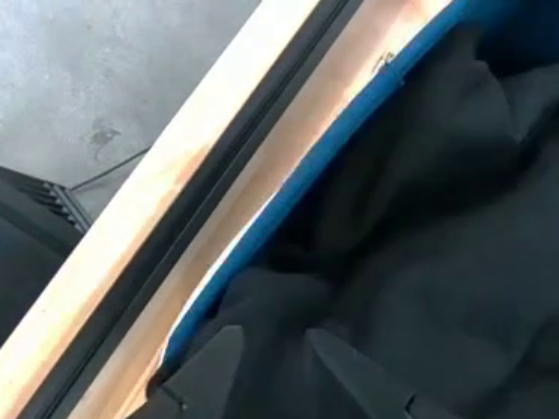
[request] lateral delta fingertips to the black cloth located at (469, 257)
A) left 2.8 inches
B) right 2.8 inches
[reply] B
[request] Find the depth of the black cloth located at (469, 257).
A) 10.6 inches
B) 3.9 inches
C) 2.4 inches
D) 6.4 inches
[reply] D
